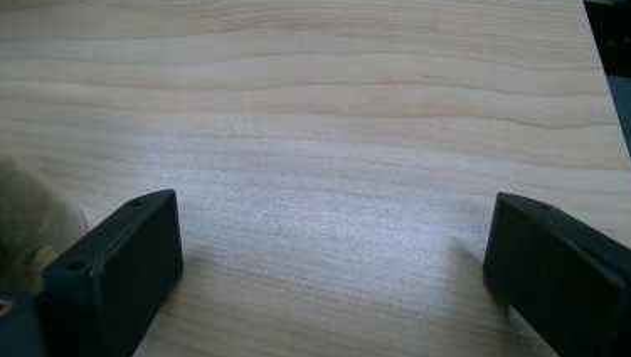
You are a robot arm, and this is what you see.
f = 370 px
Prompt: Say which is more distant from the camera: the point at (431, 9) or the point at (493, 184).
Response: The point at (431, 9).

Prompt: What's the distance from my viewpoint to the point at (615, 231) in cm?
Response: 11 cm.

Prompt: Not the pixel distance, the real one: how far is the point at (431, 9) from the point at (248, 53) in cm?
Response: 8 cm.

